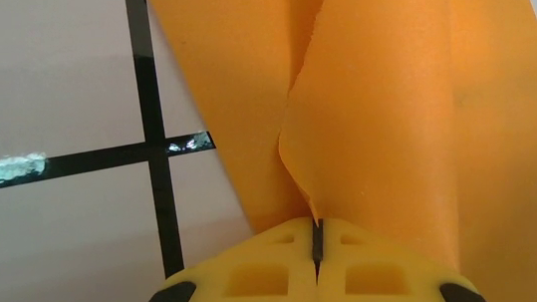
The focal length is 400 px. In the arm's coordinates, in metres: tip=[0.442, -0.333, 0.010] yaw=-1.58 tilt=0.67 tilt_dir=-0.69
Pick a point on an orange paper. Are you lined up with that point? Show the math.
Orange paper: at (413, 103)
Going straight down, the gripper lands at: (316, 237)
Offset right in the picture ≈ 0.014 m
Offset up in the picture ≈ 0.032 m
Picture right, in the arm's axes = (cos(yaw), sin(yaw)) = (cos(-1.58), sin(-1.58)) = (-0.009, -1.000)
Picture up, in the arm's axes = (-sin(yaw), cos(yaw)) = (1.000, -0.009)
Move = offset right × picture right + offset up × picture up = 0.014 × (-0.009, -1.000) + 0.032 × (1.000, -0.009) = (0.032, -0.014) m
Target = tip + move = (0.442, -0.333) + (0.032, -0.014) = (0.474, -0.347) m
Distance to move = √(0.032² + (-0.014)²) = 0.035 m
Lined up (within 0.02 m)? 0.035 ≥ 0.02, so no
